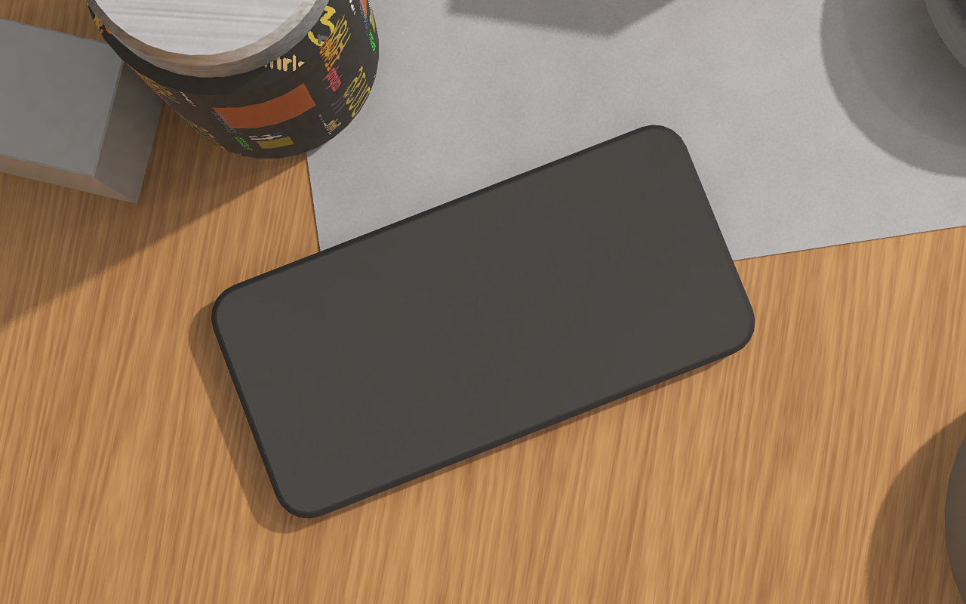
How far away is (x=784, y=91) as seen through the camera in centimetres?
42.8

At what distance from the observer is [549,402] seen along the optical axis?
1.353ft

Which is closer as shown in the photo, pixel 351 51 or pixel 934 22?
pixel 351 51

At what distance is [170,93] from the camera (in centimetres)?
34.6

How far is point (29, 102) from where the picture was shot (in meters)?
0.38

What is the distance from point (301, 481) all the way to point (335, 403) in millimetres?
25

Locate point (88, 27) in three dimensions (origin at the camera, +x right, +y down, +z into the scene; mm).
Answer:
(-122, -85, 431)

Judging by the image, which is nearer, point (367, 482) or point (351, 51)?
point (351, 51)

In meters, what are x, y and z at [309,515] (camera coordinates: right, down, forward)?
(-0.051, 0.063, 0.410)

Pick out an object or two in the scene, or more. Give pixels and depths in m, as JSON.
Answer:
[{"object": "phone", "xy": [481, 321], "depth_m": 0.414}]

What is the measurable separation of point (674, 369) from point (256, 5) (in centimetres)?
16.9

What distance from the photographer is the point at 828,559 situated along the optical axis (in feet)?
1.37

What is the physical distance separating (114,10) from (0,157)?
86 millimetres

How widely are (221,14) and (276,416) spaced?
13.7 centimetres

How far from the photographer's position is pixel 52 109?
0.38m

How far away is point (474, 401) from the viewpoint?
41.2 cm

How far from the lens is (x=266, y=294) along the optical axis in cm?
41.5

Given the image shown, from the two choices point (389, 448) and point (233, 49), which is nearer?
point (233, 49)
